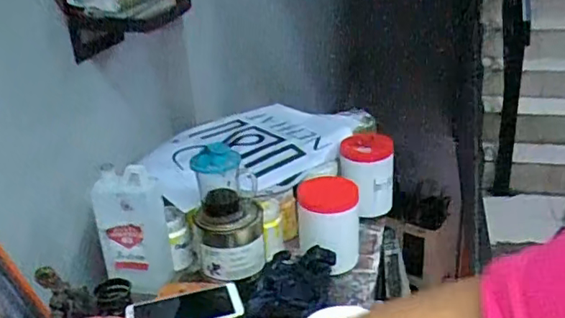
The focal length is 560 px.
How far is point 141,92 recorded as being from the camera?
44.37 inches

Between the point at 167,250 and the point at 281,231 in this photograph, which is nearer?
the point at 167,250

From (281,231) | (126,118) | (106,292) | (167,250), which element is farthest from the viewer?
(126,118)

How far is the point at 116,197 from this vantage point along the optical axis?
875 mm

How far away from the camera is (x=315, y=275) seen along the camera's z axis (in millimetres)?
892

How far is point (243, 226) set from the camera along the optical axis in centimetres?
87.7

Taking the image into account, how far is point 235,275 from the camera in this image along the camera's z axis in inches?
34.58

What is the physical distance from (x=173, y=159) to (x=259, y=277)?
12.99 inches

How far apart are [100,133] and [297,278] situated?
0.555 metres

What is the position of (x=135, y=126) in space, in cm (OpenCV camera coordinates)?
(-30.9, -6.9, 118.2)

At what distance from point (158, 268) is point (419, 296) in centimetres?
68.7

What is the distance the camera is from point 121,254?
909 mm

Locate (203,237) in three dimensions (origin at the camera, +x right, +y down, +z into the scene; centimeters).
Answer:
(-12.2, 12.0, 86.1)

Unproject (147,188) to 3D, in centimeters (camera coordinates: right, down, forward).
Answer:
(-21.1, 4.5, 87.9)

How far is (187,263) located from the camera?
38.90 inches

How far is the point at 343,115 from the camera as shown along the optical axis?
119.3 cm

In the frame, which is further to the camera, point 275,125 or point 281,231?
point 275,125

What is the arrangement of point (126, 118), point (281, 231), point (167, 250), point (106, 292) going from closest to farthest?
1. point (106, 292)
2. point (167, 250)
3. point (281, 231)
4. point (126, 118)

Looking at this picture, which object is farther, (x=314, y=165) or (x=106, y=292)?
(x=314, y=165)

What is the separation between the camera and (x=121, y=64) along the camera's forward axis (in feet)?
3.442

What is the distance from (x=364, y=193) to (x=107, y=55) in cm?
55.4

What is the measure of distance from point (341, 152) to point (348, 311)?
341 millimetres

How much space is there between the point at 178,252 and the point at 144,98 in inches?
13.66
